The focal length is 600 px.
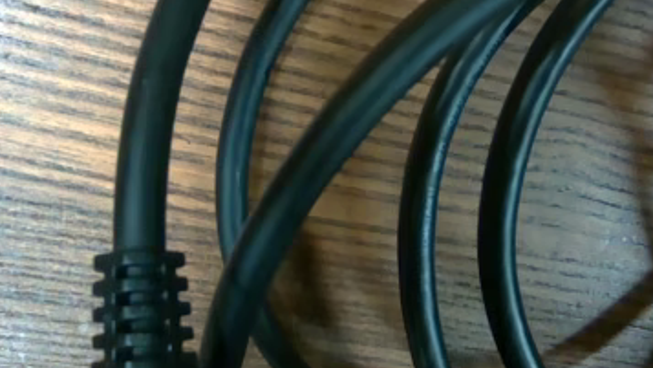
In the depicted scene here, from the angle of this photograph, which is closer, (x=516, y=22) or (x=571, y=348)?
(x=516, y=22)

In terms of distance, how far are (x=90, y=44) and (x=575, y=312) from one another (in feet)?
0.334

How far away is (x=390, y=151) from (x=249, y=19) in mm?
32

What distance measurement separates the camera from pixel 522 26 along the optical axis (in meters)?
0.103

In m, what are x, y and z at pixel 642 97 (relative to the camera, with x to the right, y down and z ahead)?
(0.057, -0.015, 0.110)

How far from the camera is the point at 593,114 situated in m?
0.110

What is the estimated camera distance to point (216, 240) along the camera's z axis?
103 millimetres

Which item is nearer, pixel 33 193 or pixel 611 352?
pixel 33 193

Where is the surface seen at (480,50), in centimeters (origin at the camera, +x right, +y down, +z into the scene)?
(2.2, -1.9, 9.0)

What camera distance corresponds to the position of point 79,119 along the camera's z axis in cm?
9.5

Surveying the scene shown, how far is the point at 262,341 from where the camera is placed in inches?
4.00

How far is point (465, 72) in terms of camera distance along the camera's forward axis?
90 mm

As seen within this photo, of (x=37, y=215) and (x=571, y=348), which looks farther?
(x=571, y=348)

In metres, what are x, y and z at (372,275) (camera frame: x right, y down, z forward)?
(0.008, 0.017, 0.109)

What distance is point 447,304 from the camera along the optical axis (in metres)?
0.113

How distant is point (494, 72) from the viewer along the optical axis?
10.4cm

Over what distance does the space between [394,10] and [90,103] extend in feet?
0.169

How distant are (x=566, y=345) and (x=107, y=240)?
91 mm

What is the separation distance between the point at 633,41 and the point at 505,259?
4.6cm

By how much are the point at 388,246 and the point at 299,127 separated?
27 millimetres

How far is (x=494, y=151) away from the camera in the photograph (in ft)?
0.310
